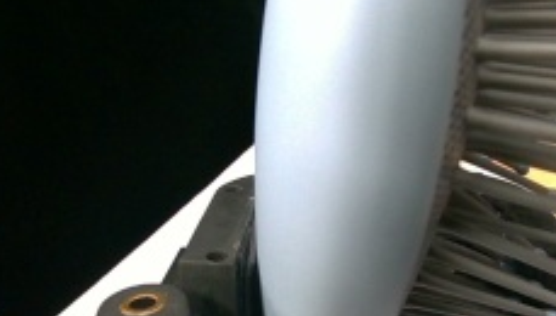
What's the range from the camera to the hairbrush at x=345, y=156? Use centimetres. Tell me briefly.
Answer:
Depth: 5.4 cm.
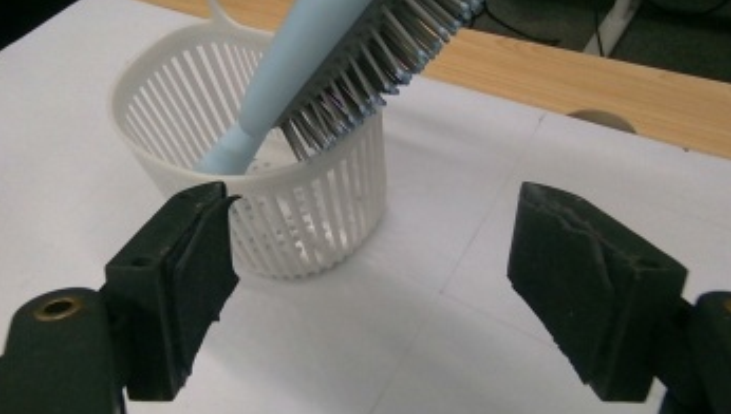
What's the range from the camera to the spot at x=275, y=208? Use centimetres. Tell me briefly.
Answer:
Depth: 18.7 cm.
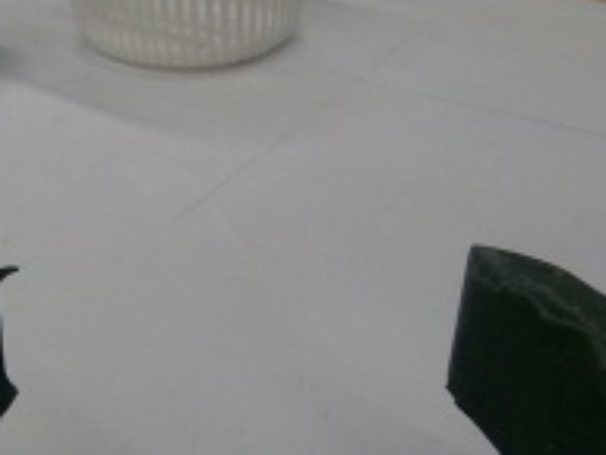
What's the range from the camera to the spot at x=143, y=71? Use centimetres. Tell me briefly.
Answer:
Depth: 34.5 cm.
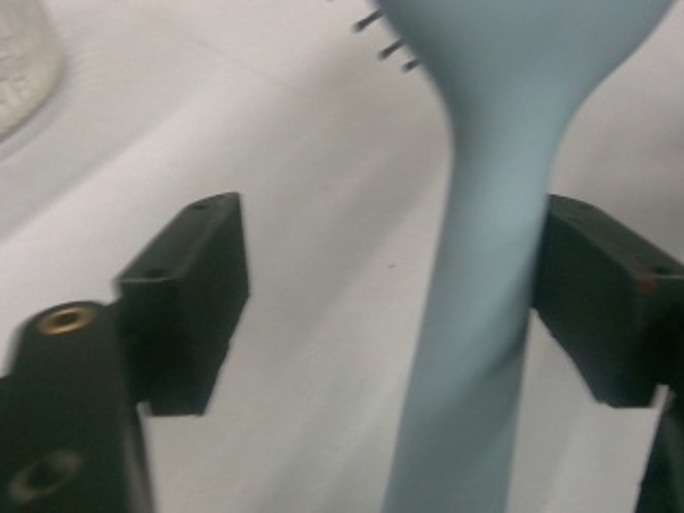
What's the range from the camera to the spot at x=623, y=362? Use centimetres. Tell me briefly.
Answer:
Depth: 7.2 cm.
